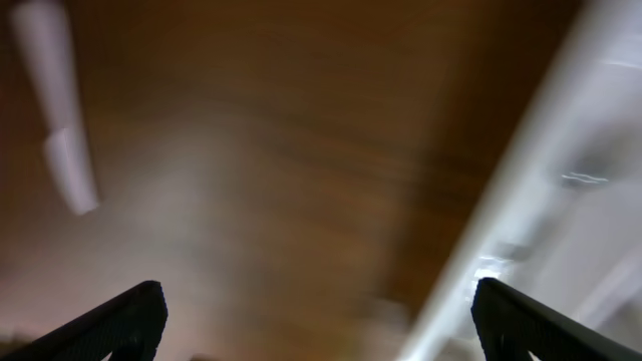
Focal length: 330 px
the pale strip seen at (55,110) ahead of fingertips along the approach axis (mm):
188
planar TCP move to the pale strip seen at (55,110) (mm; count right and down as positive):
[-216, -9]
